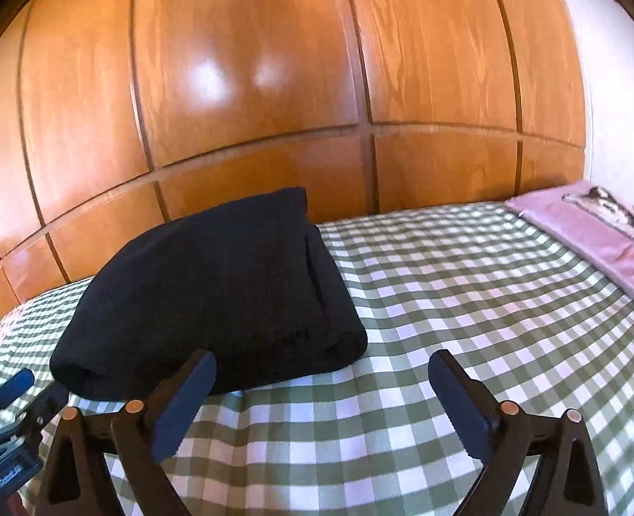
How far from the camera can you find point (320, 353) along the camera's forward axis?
0.16 meters

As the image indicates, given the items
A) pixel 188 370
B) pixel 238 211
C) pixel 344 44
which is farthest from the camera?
pixel 344 44

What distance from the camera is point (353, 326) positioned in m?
0.16

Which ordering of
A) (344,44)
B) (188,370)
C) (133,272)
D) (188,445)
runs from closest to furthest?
(188,370) < (188,445) < (133,272) < (344,44)

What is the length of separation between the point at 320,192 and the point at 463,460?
43.0cm

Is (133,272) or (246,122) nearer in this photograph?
(133,272)

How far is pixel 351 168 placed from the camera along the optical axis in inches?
17.36

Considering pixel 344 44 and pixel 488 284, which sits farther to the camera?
pixel 344 44

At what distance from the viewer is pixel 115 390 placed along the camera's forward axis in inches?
5.90

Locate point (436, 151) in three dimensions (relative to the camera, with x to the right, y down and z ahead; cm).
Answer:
(22.4, -20.3, 43.7)

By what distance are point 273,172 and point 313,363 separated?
34.9 cm

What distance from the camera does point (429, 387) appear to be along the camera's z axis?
0.15m

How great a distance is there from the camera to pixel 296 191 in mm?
283

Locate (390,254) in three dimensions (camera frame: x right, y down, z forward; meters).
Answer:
(0.088, -0.004, 0.311)

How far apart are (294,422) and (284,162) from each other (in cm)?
38.7

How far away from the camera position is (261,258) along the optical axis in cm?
20.2

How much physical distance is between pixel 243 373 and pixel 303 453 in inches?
2.48

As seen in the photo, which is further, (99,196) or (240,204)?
(99,196)

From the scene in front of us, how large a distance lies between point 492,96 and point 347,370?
1.887 ft

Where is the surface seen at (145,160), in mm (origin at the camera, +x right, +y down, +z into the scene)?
(-307, -178, 380)

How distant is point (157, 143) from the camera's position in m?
0.37

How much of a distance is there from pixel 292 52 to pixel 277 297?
391mm

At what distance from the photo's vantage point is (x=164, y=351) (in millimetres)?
148
